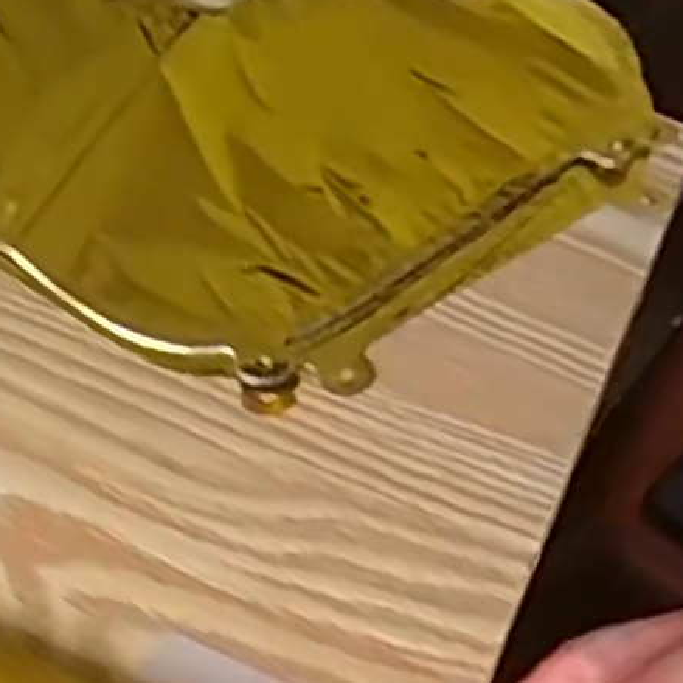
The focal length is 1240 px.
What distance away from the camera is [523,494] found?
365mm

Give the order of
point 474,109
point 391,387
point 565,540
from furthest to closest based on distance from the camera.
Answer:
point 565,540, point 474,109, point 391,387

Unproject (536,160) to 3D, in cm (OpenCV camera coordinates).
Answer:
(6.4, -6.0, 44.3)

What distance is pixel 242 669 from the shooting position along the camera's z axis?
317 mm

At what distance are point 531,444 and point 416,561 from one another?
0.179 ft

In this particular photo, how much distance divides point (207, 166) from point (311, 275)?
55 mm

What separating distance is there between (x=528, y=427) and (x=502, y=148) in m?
0.112

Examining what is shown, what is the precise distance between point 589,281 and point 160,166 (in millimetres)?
144

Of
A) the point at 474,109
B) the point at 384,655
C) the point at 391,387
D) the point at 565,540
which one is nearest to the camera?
the point at 384,655

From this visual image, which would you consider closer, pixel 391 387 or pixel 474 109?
pixel 391 387

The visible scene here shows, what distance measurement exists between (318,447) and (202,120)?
0.134m

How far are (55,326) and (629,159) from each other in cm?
20.6

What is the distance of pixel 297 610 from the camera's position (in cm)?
33.2

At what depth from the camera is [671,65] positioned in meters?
1.032

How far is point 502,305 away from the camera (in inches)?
16.07

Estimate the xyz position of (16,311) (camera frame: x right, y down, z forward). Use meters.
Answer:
(-0.100, -0.010, 0.378)

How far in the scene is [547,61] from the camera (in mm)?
468

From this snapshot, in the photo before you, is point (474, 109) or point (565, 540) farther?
point (565, 540)

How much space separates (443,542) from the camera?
0.352 metres

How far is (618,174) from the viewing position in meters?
0.448

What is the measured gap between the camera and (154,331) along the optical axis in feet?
1.244

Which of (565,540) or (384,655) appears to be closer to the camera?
(384,655)

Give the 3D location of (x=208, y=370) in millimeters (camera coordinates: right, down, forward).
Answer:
(-40, 9, 375)
